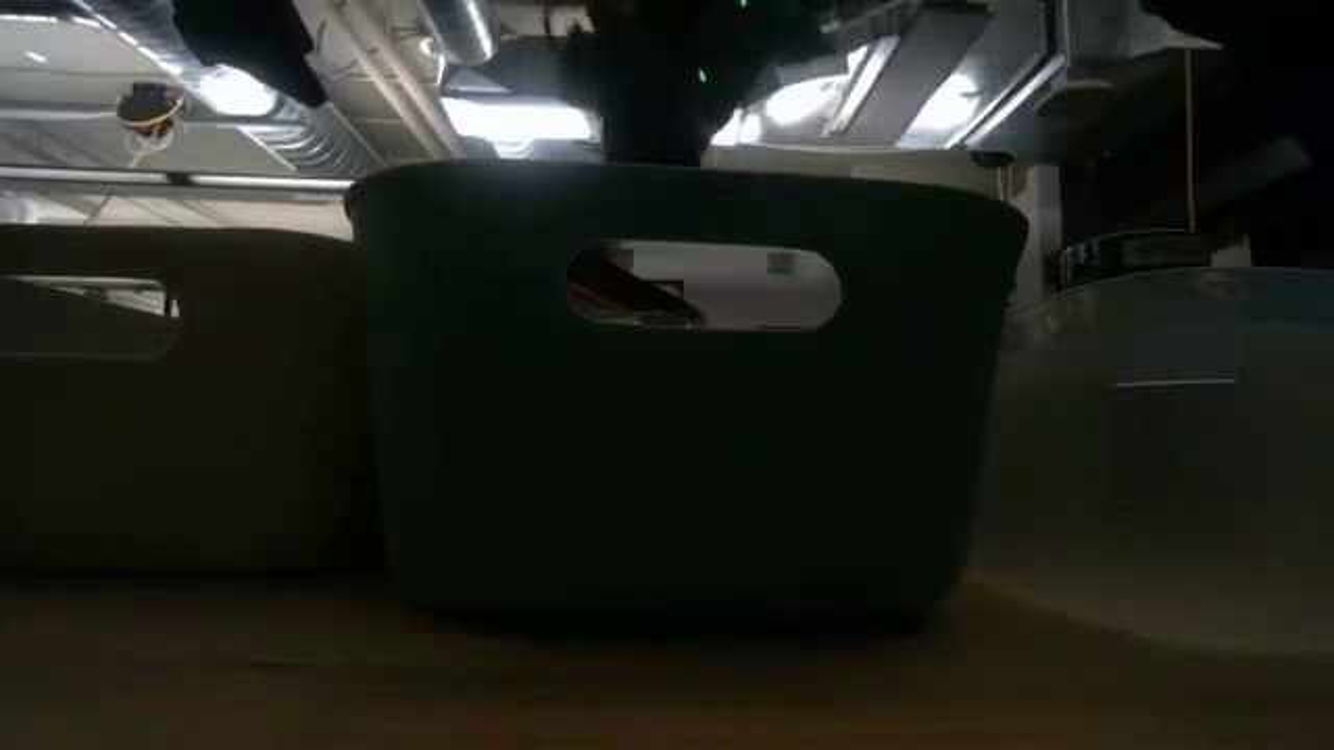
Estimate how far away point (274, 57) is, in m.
0.382
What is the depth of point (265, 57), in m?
0.381
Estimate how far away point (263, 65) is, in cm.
37.9
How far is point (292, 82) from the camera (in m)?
0.382
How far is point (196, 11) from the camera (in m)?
0.377
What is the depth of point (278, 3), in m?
0.328
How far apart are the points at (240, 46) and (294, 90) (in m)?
0.036
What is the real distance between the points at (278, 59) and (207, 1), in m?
0.050
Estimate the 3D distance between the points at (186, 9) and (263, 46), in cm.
5.0
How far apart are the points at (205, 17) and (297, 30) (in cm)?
9.3
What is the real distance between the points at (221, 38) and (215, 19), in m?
0.012
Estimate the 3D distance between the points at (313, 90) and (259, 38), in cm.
4.0
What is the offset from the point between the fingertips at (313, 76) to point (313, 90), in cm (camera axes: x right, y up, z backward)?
-1.2, 0.2, -2.2
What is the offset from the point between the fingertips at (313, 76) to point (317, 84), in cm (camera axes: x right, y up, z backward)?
-1.0, 0.5, -2.3
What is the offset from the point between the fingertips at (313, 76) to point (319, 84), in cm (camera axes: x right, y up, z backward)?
-0.9, 0.6, -2.4
